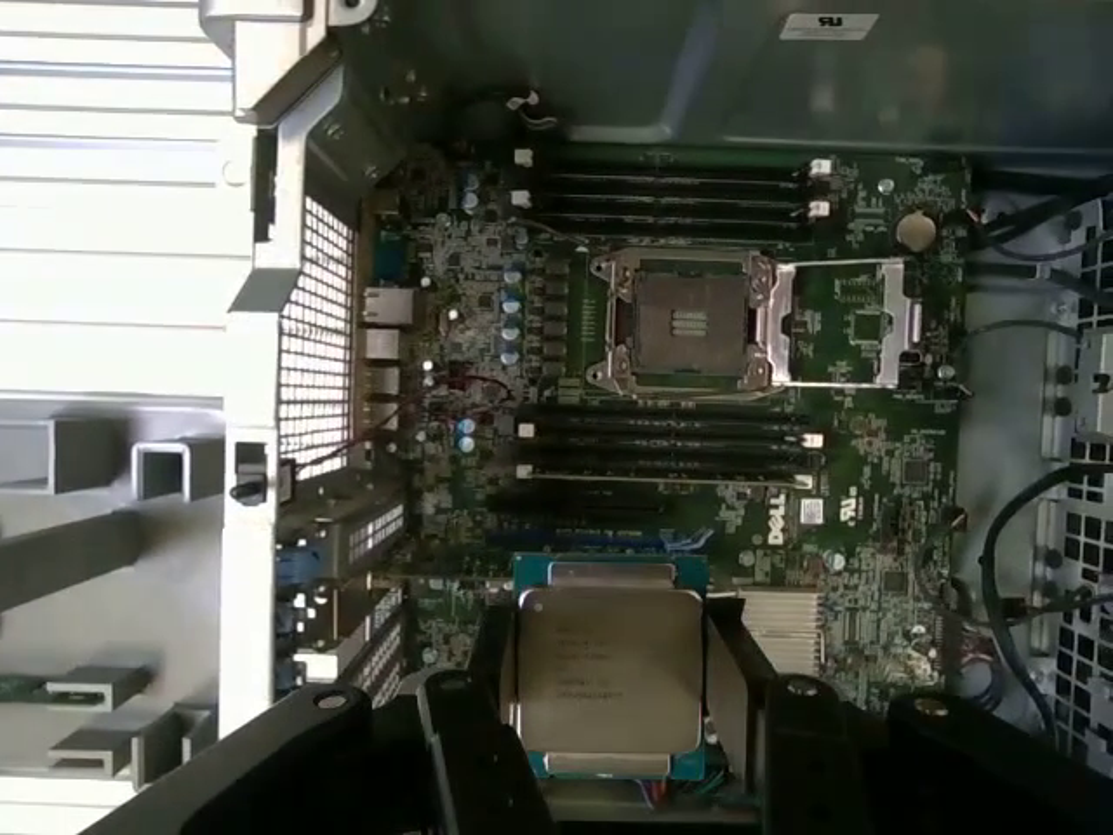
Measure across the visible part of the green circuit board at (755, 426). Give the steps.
Physical size ~ 28.0 cm
Endpoints: (421, 413), (956, 434)
Size in the image = sqrt((956 - 421)**2 + (434 - 413)**2) = 535 px
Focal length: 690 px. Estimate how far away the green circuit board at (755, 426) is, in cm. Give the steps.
Distance from the camera = focal length * physical size / size in the image = 690 * 28.0 / 535 = 36.1 cm
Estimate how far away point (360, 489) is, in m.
0.316
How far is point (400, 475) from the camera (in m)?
0.356
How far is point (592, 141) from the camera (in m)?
0.353
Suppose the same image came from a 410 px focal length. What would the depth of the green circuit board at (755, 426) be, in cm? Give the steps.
Distance from the camera = focal length * physical size / size in the image = 410 * 28.0 / 535 = 21.5 cm
